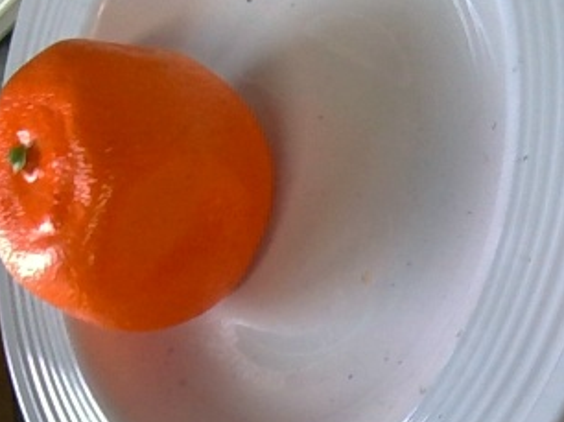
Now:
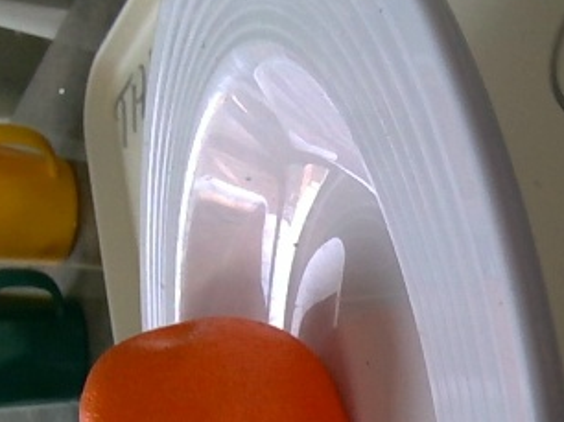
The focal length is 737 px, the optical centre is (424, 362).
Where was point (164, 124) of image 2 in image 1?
out of view
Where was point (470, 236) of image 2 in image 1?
moved
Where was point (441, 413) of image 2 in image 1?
moved
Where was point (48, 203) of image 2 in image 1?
out of view
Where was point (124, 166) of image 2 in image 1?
out of view
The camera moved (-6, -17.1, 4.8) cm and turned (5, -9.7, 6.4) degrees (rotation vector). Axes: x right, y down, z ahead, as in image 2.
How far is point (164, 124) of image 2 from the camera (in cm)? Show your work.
Match in image 1: out of view, so can't triangulate
Depth by eye ≈ 18.8 cm
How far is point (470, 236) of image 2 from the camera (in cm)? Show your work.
Match in image 1: it moved, so can't triangulate
Depth by eye ≈ 6.5 cm
